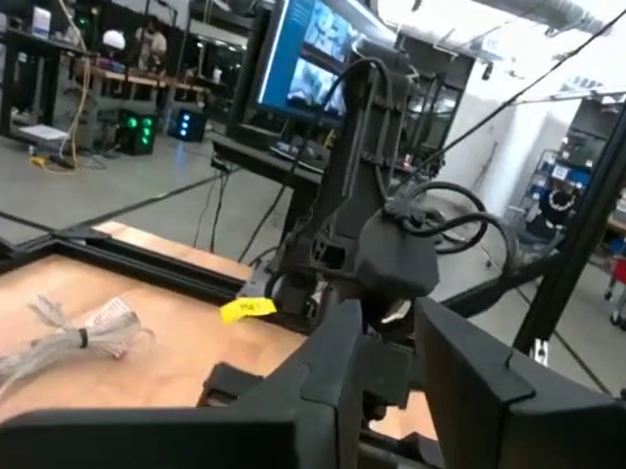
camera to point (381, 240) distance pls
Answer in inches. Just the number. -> 11.9
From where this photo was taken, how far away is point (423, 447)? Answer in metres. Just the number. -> 0.287
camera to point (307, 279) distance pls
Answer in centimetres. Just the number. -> 64.5
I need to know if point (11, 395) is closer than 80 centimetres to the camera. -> yes
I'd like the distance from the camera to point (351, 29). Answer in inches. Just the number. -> 54.2
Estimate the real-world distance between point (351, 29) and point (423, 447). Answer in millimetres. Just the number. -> 1365
